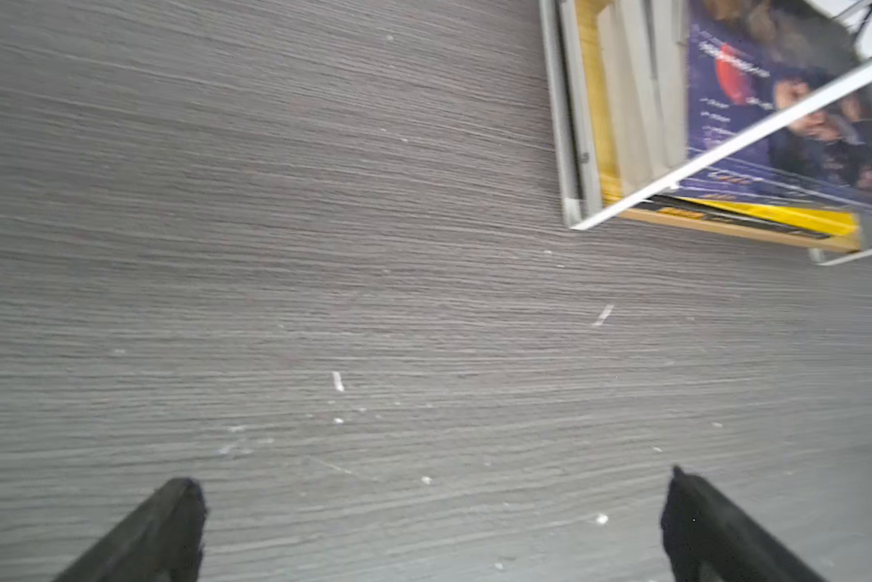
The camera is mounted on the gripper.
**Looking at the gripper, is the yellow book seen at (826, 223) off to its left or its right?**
Right

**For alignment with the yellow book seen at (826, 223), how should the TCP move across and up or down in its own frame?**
Right by 0.303 m / down by 0.071 m

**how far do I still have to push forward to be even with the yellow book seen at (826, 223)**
0.268 m

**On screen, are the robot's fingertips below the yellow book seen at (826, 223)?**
Yes

